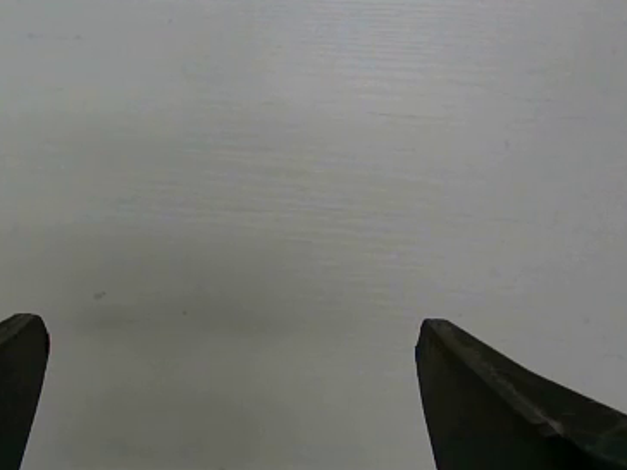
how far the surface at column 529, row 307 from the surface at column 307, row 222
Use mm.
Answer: 112 millimetres.
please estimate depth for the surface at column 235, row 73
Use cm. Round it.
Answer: 28 centimetres.
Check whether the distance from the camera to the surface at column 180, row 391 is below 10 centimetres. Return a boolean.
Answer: False
